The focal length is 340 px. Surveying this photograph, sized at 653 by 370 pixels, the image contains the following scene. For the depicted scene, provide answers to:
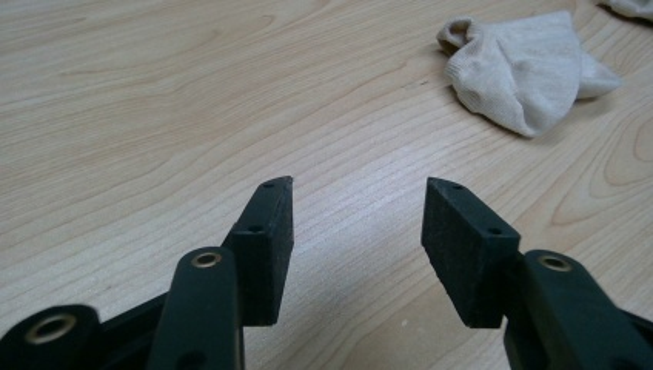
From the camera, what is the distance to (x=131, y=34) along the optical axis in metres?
0.227

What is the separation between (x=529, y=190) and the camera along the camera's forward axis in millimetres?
168

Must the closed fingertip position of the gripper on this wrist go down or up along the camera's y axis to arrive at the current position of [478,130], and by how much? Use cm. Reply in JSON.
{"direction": "up", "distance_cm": 3.9}

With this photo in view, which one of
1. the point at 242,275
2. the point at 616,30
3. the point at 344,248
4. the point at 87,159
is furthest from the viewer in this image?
the point at 616,30

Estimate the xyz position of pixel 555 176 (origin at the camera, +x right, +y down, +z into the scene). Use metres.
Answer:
(0.119, -0.005, 0.173)

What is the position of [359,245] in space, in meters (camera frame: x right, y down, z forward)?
(0.015, 0.027, 0.148)

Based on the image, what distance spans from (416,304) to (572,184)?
0.356 ft

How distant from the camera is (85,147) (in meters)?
0.172

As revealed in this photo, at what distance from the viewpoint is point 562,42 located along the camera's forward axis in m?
0.199

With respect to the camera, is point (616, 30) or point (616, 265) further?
point (616, 30)

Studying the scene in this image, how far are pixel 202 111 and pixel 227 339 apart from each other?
0.164 meters

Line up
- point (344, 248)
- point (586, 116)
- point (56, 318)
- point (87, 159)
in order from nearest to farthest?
point (56, 318) → point (344, 248) → point (87, 159) → point (586, 116)

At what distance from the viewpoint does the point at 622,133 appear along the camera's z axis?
0.192 meters

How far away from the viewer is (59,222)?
0.148 m

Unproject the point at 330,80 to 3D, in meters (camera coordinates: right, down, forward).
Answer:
(0.002, -0.065, 0.209)

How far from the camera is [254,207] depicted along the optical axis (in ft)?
0.277

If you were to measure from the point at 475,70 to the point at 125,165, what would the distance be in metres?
0.198

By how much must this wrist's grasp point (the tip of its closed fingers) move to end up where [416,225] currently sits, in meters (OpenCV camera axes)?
(0.032, 0.011, 0.041)

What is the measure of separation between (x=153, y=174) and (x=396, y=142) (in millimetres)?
126

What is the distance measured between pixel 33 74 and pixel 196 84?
98mm

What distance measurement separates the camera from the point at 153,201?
0.156 metres

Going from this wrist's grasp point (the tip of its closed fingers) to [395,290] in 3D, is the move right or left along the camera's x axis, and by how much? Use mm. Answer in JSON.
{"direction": "right", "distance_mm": 19}

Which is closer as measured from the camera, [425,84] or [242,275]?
[242,275]

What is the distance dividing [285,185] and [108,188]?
0.364 feet

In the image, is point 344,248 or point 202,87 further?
point 202,87

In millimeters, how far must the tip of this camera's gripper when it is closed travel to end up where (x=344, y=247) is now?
39

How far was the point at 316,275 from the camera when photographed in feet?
0.459
